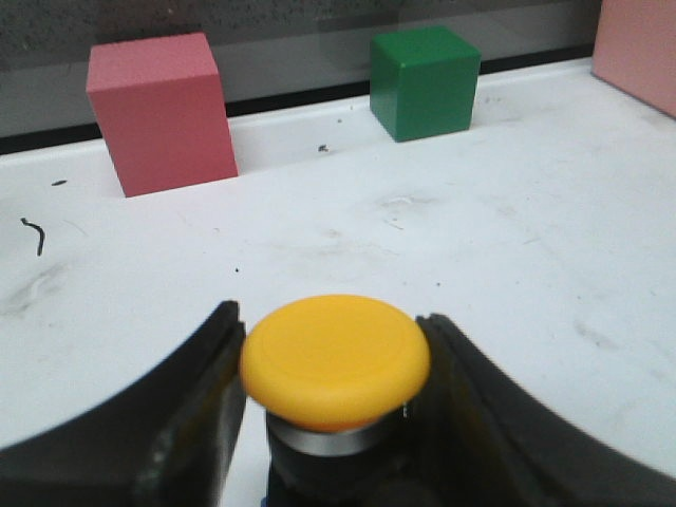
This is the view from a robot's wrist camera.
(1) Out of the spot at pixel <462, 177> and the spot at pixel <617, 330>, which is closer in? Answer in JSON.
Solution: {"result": "spot at pixel <617, 330>"}
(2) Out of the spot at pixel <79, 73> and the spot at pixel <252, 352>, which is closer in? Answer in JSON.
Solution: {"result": "spot at pixel <252, 352>"}
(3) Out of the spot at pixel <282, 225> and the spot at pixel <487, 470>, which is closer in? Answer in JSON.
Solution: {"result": "spot at pixel <487, 470>"}
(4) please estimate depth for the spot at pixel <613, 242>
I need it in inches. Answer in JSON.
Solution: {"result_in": 9.3}
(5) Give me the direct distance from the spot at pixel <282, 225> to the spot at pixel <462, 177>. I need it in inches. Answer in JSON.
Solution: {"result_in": 4.0}
